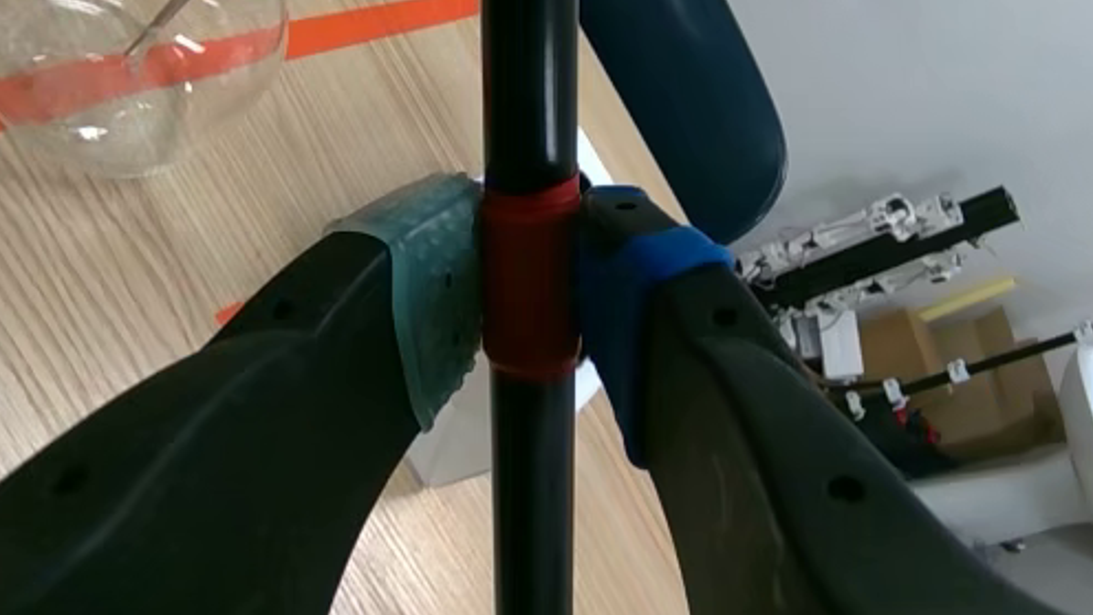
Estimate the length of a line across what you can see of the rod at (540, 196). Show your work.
Actual span ≈ 1.3 cm
Edge pixels: (483, 196), (578, 196)
Apparent span = 578 − 483 = 95 px
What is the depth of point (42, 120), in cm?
30.5
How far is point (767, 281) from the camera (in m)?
2.10
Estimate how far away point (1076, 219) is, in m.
2.03
